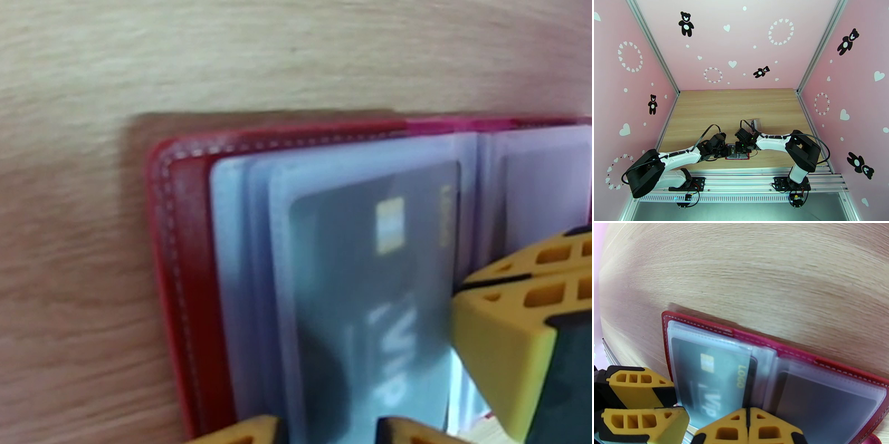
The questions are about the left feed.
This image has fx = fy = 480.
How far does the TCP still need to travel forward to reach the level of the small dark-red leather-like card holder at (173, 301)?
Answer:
0.7 centimetres.
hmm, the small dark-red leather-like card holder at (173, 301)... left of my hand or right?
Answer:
Left.
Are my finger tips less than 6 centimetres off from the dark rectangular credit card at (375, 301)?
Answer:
Yes.
